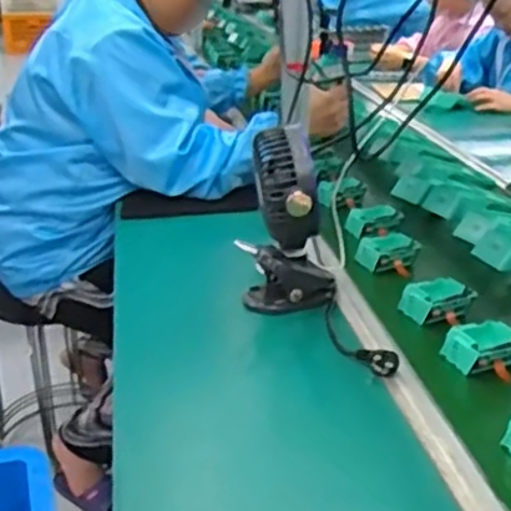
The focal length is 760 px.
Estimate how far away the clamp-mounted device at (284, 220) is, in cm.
100.2
